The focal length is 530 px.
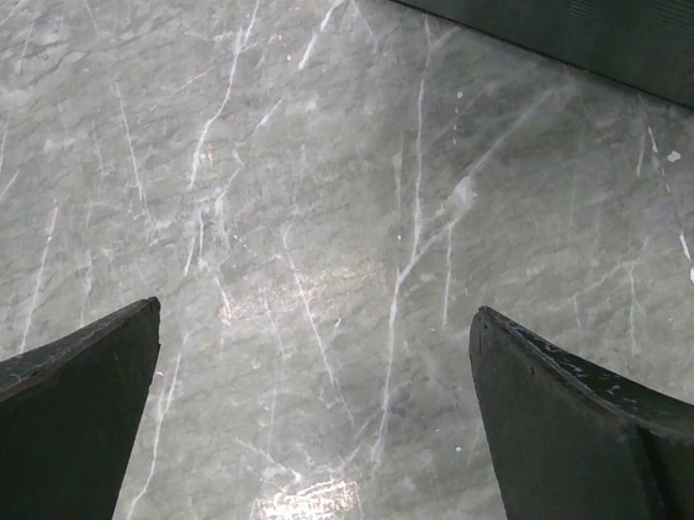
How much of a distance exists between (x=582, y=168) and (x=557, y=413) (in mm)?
257

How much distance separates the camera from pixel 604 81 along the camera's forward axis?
0.317 m

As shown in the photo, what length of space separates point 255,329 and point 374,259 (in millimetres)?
84

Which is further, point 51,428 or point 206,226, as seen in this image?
point 206,226

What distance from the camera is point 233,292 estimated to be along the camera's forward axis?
329 millimetres

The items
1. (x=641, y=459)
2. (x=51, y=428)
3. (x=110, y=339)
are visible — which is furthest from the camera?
(x=110, y=339)

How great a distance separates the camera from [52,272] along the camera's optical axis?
0.343 metres

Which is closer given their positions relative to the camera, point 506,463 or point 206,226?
point 506,463

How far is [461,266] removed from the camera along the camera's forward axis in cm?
31.5

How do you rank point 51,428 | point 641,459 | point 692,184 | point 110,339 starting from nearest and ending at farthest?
point 641,459 < point 51,428 < point 110,339 < point 692,184

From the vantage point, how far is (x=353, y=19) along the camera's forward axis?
339 mm

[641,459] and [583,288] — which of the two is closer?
[641,459]

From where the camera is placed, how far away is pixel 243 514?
1.029 feet

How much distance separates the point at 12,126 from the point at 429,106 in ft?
0.929

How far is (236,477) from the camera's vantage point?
31.6 cm

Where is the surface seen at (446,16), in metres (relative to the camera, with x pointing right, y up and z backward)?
(0.061, 0.148, -0.320)

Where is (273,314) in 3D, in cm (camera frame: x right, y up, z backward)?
(-4.5, -3.3, -32.4)

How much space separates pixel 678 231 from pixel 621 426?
0.280 metres

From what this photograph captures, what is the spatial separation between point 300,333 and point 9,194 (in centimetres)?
22.2

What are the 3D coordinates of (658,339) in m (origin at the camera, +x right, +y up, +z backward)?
(0.174, -0.044, -0.299)

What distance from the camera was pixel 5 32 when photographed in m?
0.367

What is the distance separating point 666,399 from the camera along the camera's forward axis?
8.7cm

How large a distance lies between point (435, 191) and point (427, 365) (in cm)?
10.3
